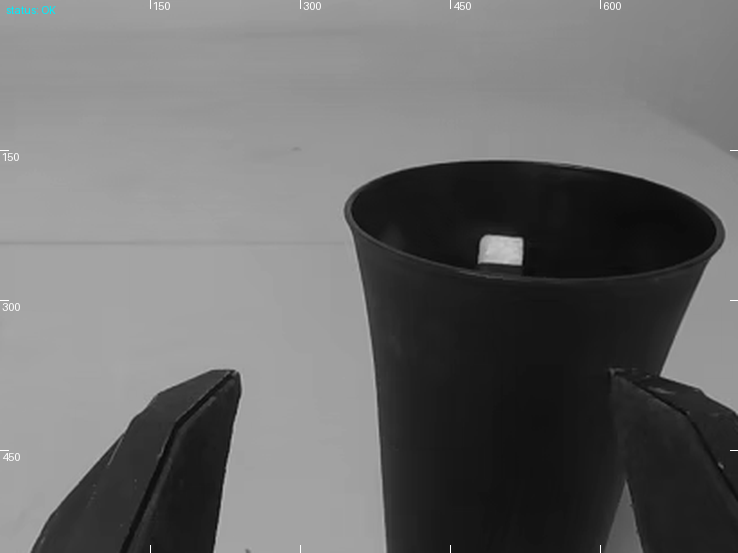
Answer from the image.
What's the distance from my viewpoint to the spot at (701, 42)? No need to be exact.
122 centimeters
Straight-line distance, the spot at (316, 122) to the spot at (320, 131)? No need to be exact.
5 centimeters
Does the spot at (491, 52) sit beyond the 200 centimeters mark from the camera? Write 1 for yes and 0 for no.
0
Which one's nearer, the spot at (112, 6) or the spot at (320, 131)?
the spot at (320, 131)
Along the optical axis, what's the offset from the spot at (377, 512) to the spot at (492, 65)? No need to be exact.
99 centimeters
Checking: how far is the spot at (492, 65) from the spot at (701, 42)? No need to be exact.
34 centimeters
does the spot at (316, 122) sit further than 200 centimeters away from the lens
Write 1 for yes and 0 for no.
0
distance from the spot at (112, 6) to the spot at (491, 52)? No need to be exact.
63 centimeters
